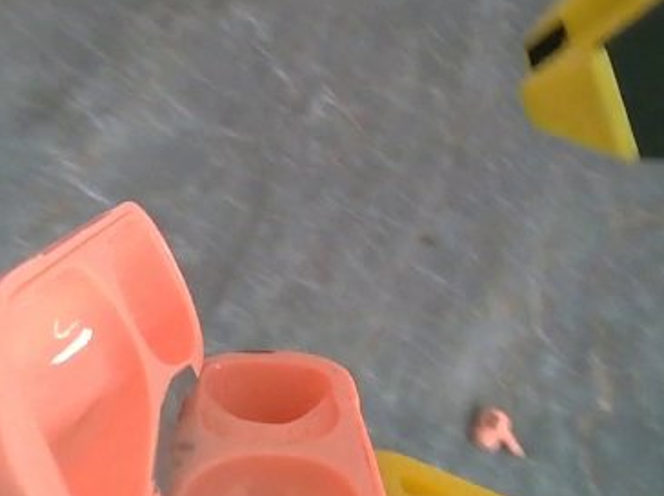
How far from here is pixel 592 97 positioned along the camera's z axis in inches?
8.23

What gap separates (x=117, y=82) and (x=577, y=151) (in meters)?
0.332

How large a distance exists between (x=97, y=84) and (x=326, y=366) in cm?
29.4

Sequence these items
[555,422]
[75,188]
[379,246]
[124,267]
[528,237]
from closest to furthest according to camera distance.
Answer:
1. [124,267]
2. [75,188]
3. [379,246]
4. [555,422]
5. [528,237]

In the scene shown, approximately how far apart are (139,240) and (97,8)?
0.312 meters

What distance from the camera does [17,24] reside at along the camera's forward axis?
33.0 cm

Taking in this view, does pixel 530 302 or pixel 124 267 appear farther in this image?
pixel 530 302

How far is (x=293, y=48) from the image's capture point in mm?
417

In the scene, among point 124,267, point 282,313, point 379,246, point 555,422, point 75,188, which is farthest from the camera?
point 555,422

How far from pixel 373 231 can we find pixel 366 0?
15.8 centimetres

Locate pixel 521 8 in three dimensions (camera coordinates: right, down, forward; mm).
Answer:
(139, -178, 541)

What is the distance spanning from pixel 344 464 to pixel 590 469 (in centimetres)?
41.6

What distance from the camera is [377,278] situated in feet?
1.319

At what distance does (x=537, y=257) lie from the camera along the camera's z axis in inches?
18.60

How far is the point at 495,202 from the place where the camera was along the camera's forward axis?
46.8 cm

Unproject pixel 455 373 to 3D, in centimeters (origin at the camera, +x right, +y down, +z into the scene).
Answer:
(6.8, 7.0, 41.2)

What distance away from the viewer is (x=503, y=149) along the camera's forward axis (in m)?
0.486

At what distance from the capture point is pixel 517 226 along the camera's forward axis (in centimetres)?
47.2

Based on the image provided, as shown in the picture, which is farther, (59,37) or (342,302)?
(342,302)

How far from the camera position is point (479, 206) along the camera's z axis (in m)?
0.459

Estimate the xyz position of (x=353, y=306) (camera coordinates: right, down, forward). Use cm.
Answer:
(1.1, 3.1, 38.9)

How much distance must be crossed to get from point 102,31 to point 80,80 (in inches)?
1.28

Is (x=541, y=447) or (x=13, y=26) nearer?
(x=13, y=26)
